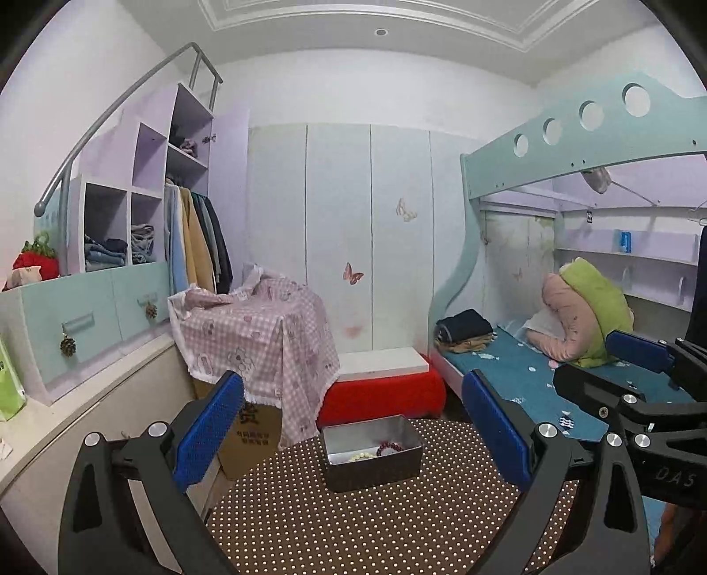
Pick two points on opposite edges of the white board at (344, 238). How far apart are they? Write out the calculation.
True size ≈ 39.4 cm
Endpoints: (306, 238), (371, 238)
Size in pixels = 371 − 306 = 65 px
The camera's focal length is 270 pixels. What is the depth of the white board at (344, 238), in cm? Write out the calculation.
Depth = focal length × true size / size in pixels = 270 × 39.4 / 65 = 163.7 cm
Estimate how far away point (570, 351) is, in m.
1.126
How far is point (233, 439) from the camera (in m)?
1.002
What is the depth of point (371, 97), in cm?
149.1
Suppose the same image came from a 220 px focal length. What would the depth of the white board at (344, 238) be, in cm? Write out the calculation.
Depth = focal length × true size / size in pixels = 220 × 39.4 / 65 = 133.4 cm
